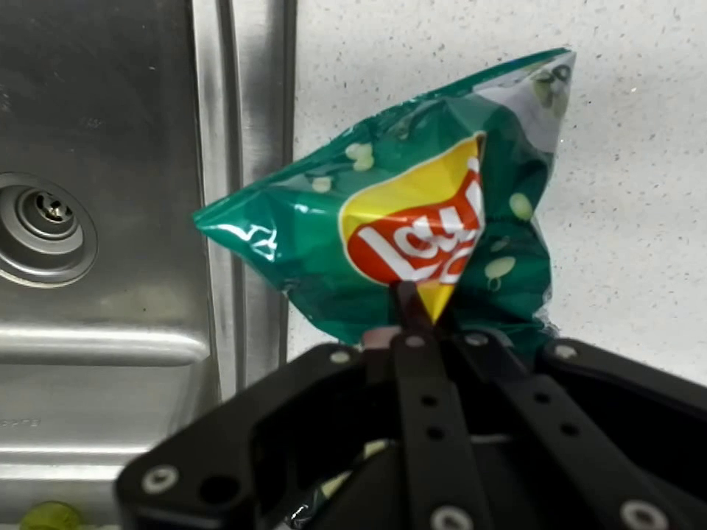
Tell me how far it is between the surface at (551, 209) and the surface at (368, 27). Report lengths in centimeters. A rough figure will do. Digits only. 15
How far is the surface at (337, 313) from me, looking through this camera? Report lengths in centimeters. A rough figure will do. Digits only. 17
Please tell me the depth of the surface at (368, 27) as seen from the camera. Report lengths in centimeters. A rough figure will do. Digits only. 26
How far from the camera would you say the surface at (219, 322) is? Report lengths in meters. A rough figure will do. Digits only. 0.36
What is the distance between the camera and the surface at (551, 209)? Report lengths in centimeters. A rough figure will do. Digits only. 33
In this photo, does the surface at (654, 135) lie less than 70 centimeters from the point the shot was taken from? yes
